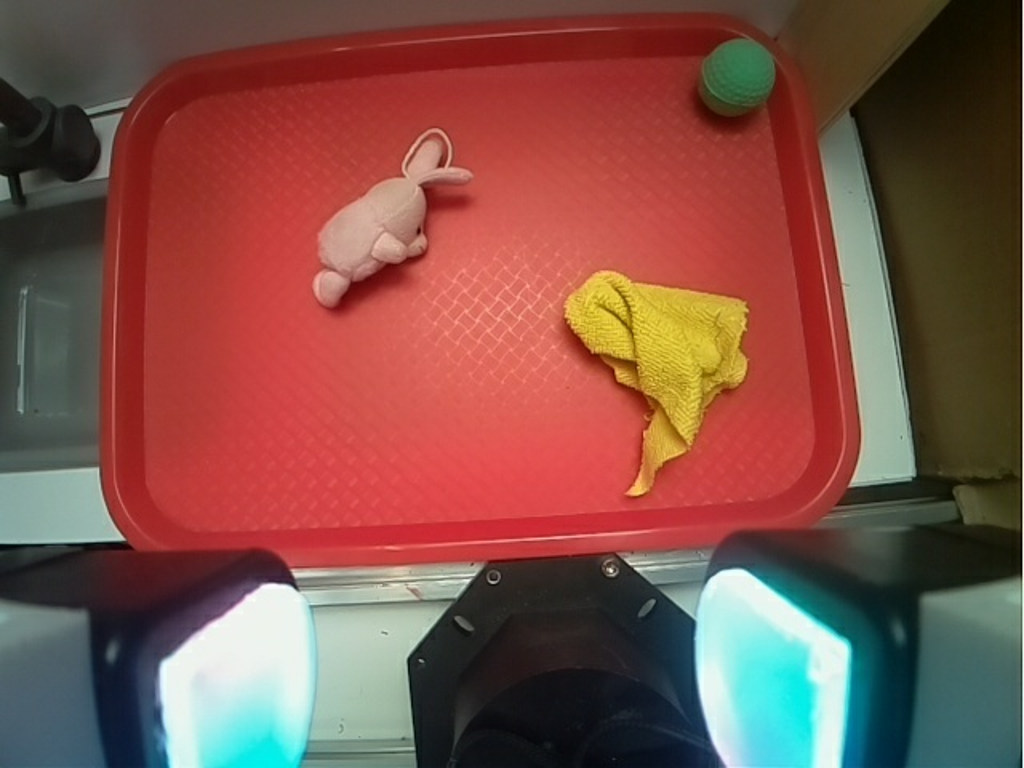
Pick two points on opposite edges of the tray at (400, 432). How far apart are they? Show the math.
Real size ≈ 43.8 cm
Edges: (104, 313), (836, 271)
Apparent size = sqrt((836 - 104)^2 + (313 - 271)^2) = 733 px
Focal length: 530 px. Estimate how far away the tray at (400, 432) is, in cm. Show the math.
Distance = focal length * real size / apparent size = 530 * 43.8 / 733 = 31.7 cm
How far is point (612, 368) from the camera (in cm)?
31.1
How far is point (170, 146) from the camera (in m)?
0.332
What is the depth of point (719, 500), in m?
0.302
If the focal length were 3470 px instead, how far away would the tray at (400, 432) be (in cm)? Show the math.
Distance = focal length * real size / apparent size = 3470 * 43.8 / 733 = 207.3 cm
